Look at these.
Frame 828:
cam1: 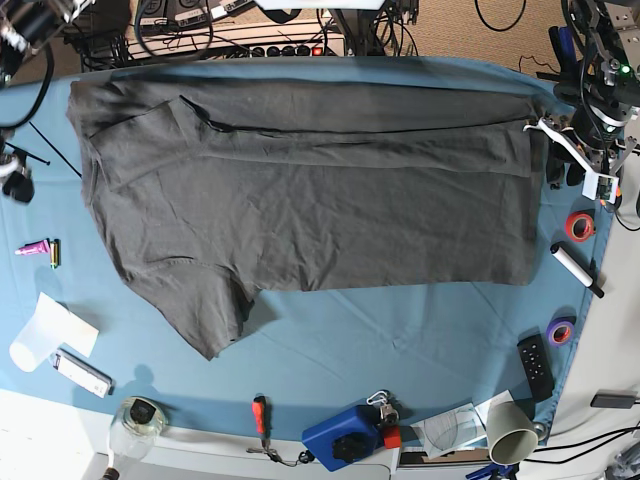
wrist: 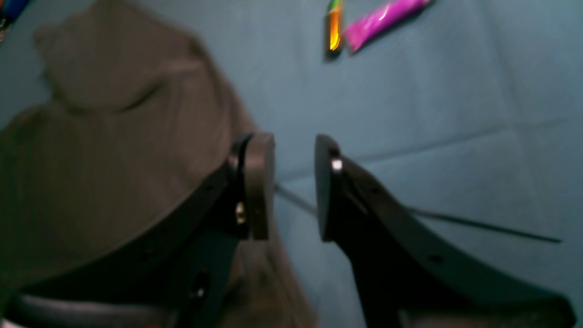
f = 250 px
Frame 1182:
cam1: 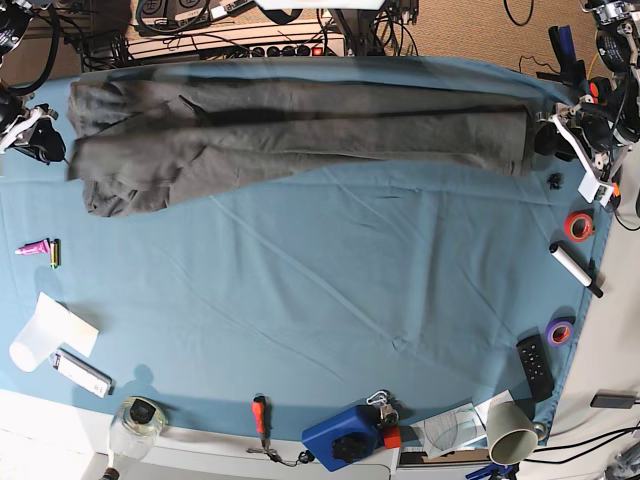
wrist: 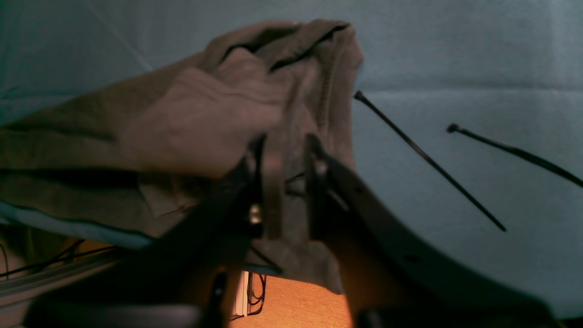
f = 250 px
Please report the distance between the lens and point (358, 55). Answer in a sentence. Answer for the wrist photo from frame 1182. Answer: That's 205 mm.
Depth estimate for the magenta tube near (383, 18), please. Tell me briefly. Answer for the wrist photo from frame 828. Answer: Roughly 231 mm.
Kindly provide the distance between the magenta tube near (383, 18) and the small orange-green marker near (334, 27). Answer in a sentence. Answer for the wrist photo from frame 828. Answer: That's roughly 45 mm.
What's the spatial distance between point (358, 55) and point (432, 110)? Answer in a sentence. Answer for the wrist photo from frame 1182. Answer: That's roughly 74 mm.
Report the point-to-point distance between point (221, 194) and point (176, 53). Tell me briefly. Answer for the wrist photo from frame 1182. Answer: About 242 mm, straight-line.
